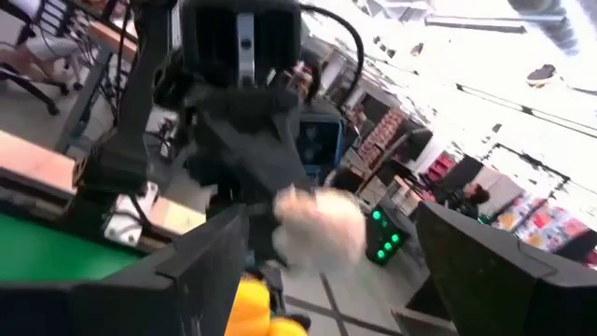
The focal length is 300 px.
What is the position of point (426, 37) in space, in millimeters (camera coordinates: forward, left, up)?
(4415, -1905, 1884)

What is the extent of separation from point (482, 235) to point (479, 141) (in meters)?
4.33

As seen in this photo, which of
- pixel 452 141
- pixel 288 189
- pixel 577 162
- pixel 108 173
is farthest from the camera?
pixel 452 141

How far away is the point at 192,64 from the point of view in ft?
0.52

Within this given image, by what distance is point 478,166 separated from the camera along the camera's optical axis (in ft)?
11.09

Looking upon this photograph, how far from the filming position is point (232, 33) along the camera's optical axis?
0.16 metres

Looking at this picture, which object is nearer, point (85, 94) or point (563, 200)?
point (85, 94)

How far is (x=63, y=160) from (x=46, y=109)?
1.97 metres

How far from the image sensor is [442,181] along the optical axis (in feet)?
11.66

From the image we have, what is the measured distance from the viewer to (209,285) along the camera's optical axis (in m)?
0.07

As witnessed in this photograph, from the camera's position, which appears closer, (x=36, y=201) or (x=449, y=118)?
(x=36, y=201)

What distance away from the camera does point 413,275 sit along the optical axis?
11.748 ft

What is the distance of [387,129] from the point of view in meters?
3.63

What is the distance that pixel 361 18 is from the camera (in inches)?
173.18

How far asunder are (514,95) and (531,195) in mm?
1212

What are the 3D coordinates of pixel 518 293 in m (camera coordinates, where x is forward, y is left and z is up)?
(0.062, -0.046, -0.026)

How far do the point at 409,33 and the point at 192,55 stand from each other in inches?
196.56
